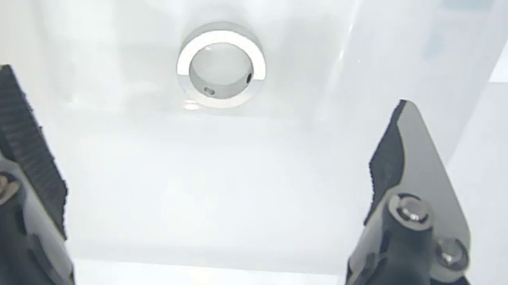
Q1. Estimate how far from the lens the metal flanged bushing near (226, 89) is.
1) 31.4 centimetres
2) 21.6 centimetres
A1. 2)

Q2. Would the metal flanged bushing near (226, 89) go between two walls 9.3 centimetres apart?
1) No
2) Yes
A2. 2)

